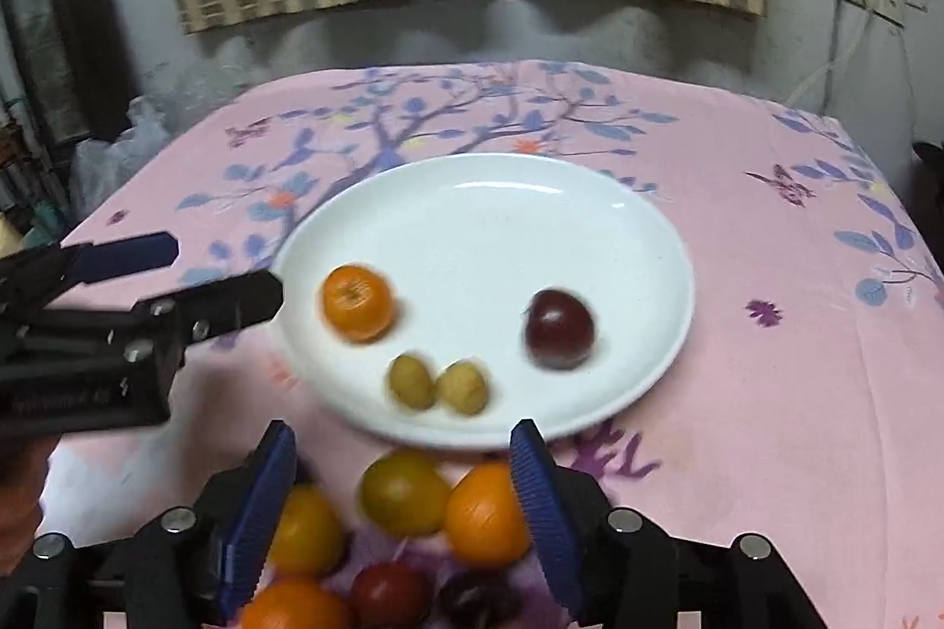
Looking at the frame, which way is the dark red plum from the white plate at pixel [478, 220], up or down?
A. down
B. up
A.
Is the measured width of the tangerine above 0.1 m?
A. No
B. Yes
A.
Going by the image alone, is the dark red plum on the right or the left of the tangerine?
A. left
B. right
B.
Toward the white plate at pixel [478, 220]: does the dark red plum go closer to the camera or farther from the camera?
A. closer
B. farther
B.
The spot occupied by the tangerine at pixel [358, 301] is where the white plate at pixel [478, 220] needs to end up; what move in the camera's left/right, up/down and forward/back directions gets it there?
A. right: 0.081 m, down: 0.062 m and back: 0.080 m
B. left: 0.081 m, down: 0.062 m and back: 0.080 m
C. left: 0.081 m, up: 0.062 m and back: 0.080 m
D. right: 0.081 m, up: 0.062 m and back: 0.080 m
B.
